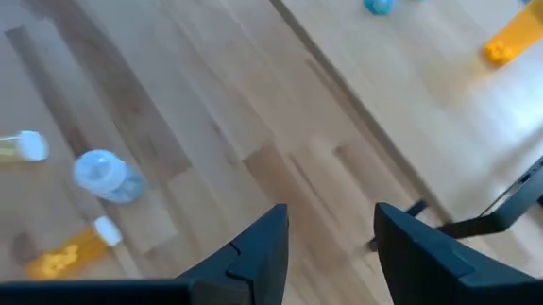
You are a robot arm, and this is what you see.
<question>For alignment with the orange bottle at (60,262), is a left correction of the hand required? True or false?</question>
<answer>True</answer>
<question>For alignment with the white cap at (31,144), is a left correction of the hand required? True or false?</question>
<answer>True</answer>
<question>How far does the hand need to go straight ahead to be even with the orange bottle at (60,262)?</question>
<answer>Around 11.3 cm</answer>
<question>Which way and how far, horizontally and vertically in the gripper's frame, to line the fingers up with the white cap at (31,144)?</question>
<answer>Left: 25.9 cm, then down: 2.5 cm</answer>
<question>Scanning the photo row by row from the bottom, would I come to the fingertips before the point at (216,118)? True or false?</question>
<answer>True</answer>
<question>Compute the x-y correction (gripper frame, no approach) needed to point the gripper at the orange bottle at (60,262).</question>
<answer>Left: 22.0 cm, then down: 11.3 cm</answer>
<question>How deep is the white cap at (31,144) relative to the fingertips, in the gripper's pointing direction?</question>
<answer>Around 16.3 cm</answer>
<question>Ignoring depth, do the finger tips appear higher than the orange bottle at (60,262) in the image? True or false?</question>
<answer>True</answer>
